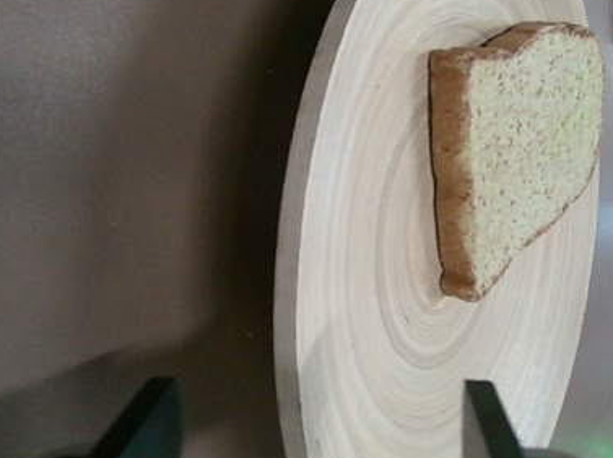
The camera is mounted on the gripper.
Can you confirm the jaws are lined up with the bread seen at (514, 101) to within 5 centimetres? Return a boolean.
False
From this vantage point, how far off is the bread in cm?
About 30 centimetres
